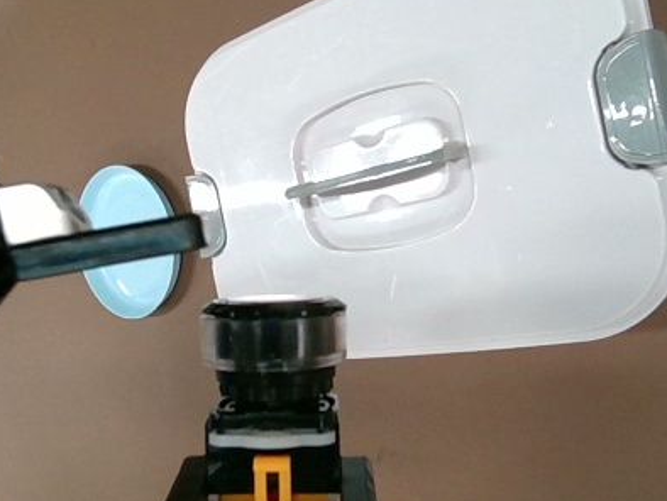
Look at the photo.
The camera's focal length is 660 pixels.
Question: How far away does the switch at (273,405) sit from the point where this was shot in cm? Number only.
Answer: 13.5

Question: Estimate depth: the spot at pixel (244,49). Answer in cm. Number only.
Answer: 45.9

Question: Does the spot at pixel (332,351) or the spot at pixel (429,371) sit farther from the camera?
Answer: spot at pixel (429,371)

Question: Estimate how far from the lens the spot at pixel (385,225) is. Answer in cm. Number only.
Answer: 42.0

Question: What distance separates the spot at pixel (307,303) from the camera in cm? Number only.
Answer: 13.6

Question: The spot at pixel (105,244) further away than the spot at pixel (434,249)? Yes or no?
Answer: no

